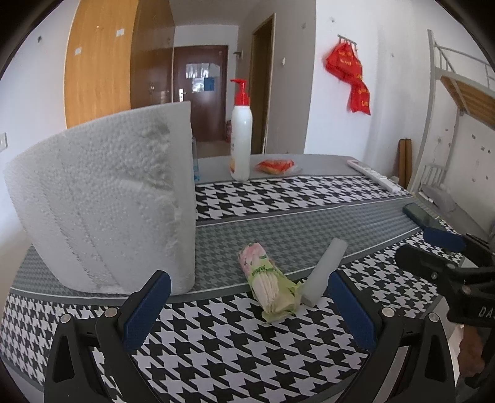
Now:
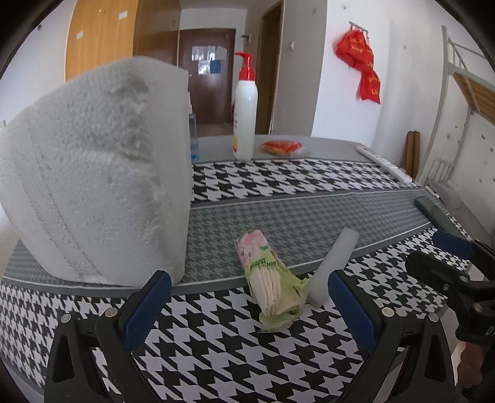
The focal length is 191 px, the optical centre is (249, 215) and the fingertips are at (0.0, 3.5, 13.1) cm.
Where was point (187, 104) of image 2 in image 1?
[190, 130]
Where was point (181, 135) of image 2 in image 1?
[188, 162]
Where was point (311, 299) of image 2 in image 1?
[305, 299]
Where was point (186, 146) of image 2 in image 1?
[191, 171]
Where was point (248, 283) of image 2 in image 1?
[250, 288]
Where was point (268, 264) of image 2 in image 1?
[267, 270]
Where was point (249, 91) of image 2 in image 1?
[244, 116]
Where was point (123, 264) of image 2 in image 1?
[142, 275]
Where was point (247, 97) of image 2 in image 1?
[243, 121]
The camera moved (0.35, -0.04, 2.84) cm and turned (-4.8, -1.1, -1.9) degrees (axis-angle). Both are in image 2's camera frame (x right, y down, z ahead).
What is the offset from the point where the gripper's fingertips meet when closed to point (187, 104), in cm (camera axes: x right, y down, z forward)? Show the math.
Same point in image 1: (190, 130)
Lens distortion: too large to triangulate
Depth by eye ≈ 18.1 cm
Right of the camera ≈ -6.9 cm
Down from the camera ≈ -12.6 cm
From the fingertips = (right, down, depth) - fingertips = (-6.9, -12.6, 18.1) - (0.0, 3.5, 13.1) = (-6.9, -16.1, 5.0) cm
Would closing now pinch that exact spot? no
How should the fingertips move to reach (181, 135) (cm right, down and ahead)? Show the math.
Same point in image 1: (188, 162)
Lens distortion: too large to triangulate
Depth by eye ≈ 15.7 cm
Right of the camera ≈ -6.2 cm
Down from the camera ≈ -7.4 cm
From the fingertips = (right, down, depth) - fingertips = (-6.2, -7.4, 15.7) - (0.0, 3.5, 13.1) = (-6.2, -10.9, 2.6) cm
Would closing now pinch that exact spot? no
